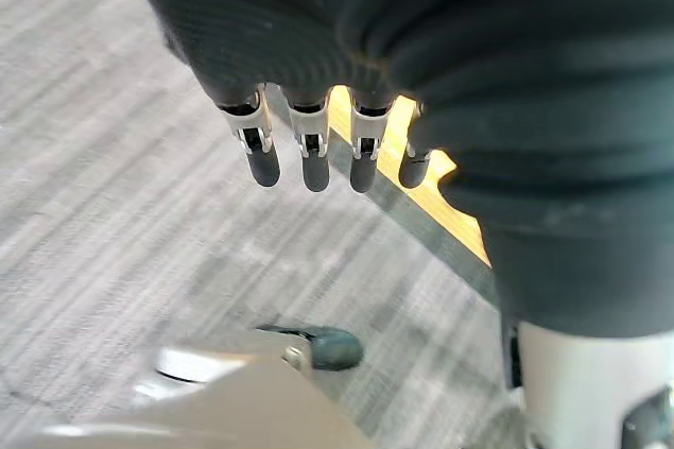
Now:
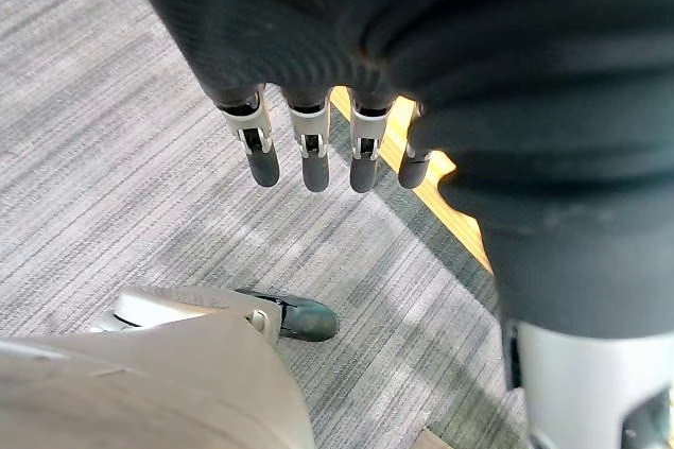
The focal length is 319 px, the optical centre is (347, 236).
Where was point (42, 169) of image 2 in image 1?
[69, 225]
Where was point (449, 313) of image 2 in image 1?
[473, 330]
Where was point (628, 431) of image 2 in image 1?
on the gripper
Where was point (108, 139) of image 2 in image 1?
[128, 191]
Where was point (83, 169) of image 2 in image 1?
[106, 221]
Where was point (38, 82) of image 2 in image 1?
[59, 143]
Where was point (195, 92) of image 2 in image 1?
[206, 139]
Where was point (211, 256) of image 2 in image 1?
[233, 293]
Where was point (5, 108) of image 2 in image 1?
[29, 171]
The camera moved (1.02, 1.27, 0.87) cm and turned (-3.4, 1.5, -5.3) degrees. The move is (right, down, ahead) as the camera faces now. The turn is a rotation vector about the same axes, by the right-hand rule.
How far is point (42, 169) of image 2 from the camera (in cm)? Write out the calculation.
Match in image 1: (69, 225)
Lens distortion: small
Without the rotation = (69, 225) rotated by (3.4, -1.5, 5.3) degrees = (55, 179)
Disparity in x = 55 − 42 = 13 px
Pixels from centre = 55 − 347 = -292 px
Depth = (focal length × move right − pixels from centre × move ahead) ÷ disparity = (319 × 1.02 − (-292) × 0.87) ÷ 13 = (325.38 − (-254.04)) ÷ 13 = 579.42 ÷ 13 = 44.6 cm
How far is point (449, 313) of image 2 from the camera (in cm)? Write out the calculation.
Match in image 1: (473, 330)
Lens distortion: small
Without the rotation = (473, 330) rotated by (3.4, -1.5, 5.3) degrees = (453, 319)
Disparity in y = 319 − 313 = 6 px, too small to triangulate
Depth by eye ≈ 56.2 cm
